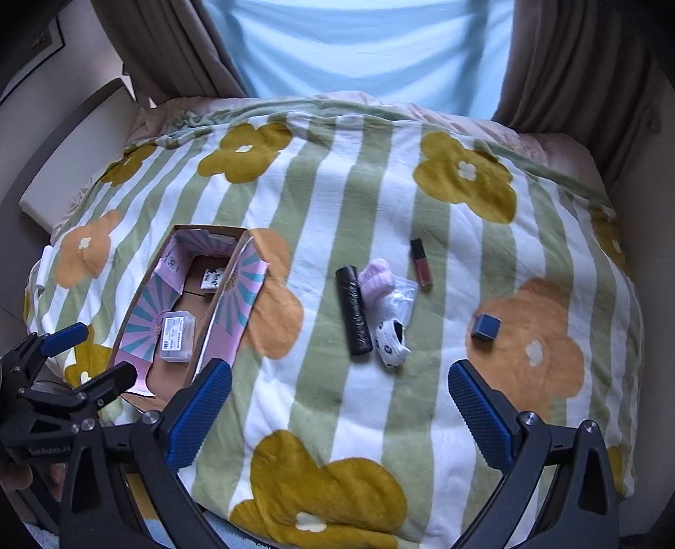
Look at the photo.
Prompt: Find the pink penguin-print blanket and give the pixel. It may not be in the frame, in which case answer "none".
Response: none

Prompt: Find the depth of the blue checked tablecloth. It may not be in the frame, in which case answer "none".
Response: none

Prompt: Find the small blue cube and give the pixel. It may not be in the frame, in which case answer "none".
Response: x=485, y=327

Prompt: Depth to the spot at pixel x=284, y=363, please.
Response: Approximately 396 millimeters.

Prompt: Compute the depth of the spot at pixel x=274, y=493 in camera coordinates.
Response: Approximately 272 millimeters.

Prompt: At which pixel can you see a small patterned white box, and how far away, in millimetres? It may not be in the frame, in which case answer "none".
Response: x=211, y=278, 437 millimeters

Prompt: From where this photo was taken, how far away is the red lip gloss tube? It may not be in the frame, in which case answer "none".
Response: Approximately 431 millimeters.

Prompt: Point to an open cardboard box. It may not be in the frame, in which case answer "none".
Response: x=139, y=291

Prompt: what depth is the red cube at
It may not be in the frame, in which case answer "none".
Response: none

